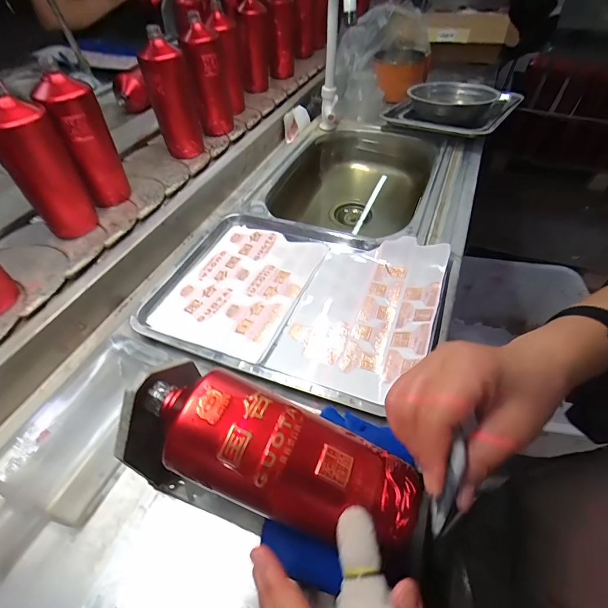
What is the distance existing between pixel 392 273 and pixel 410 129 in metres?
0.49

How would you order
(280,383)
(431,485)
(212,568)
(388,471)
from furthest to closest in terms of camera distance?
(280,383) > (212,568) > (388,471) > (431,485)

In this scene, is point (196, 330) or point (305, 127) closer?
point (196, 330)

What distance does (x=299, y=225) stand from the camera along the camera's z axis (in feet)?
1.95

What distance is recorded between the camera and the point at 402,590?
0.654ft

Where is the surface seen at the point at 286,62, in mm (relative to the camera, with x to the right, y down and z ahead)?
(-49, -670, 975)

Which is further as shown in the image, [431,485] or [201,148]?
[201,148]

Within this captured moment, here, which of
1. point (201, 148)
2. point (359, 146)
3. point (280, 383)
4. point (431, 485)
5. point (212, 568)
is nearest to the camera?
point (431, 485)

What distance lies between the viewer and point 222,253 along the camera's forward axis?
0.57 m

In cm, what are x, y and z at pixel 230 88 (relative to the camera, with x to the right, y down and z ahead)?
(-16.8, -49.4, 80.5)

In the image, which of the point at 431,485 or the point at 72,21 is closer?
the point at 431,485

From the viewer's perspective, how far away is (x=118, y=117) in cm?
93.7

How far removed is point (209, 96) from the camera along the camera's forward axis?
742mm

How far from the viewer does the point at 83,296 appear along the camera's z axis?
0.48 meters

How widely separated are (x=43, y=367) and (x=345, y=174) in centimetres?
71.0

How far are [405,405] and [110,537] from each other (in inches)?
11.85

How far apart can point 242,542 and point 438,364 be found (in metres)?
0.24

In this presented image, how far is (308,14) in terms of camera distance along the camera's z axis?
1.01 m

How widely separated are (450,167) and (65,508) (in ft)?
2.75

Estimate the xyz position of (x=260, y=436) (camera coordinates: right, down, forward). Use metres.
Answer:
(-0.030, 0.092, 0.245)

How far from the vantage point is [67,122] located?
51.6cm

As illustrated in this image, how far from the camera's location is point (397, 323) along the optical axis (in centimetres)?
45.9

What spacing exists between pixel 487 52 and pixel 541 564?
1.41 metres
